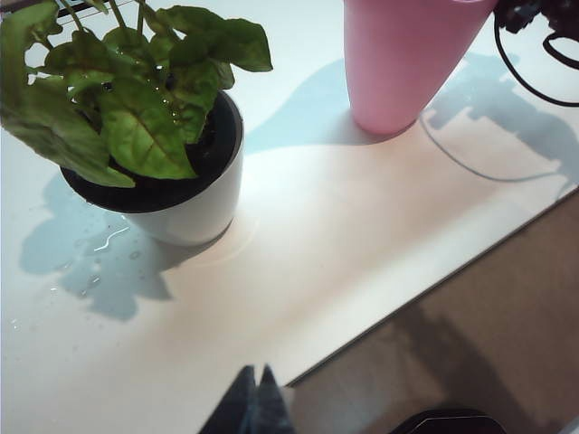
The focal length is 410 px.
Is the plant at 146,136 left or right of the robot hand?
Confirmed: left.
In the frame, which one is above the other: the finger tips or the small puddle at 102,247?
In the frame, the small puddle at 102,247 is above the finger tips.
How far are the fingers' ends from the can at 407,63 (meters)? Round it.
About 0.35m straight-line.
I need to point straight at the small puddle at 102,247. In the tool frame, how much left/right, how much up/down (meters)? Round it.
To line the gripper up with the small puddle at 102,247 in its own frame, it should move 0.19m left and 0.15m down.
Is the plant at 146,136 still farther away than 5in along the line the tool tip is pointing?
Yes.
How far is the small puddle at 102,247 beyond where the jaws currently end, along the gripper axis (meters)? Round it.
0.28m.
